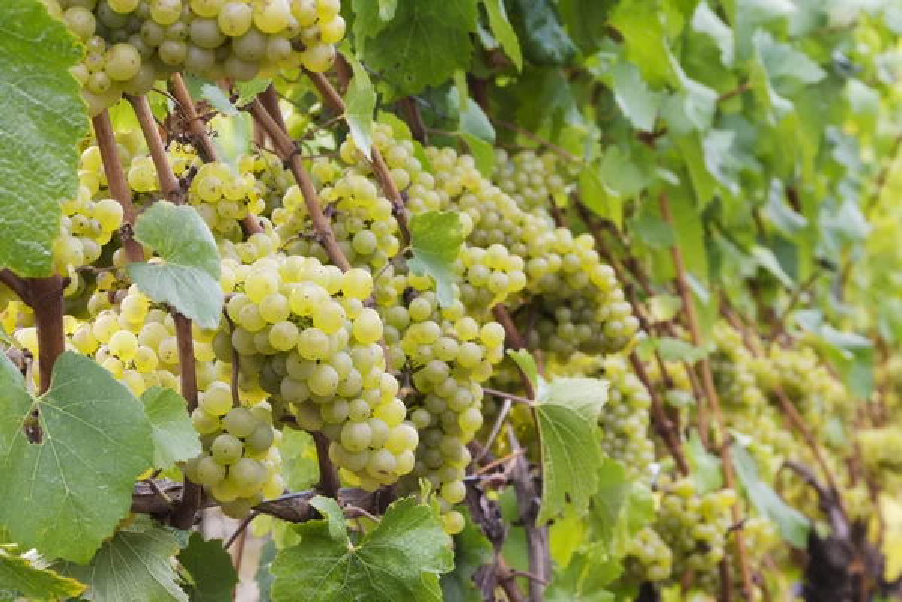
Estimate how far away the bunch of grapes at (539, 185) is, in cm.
179.1
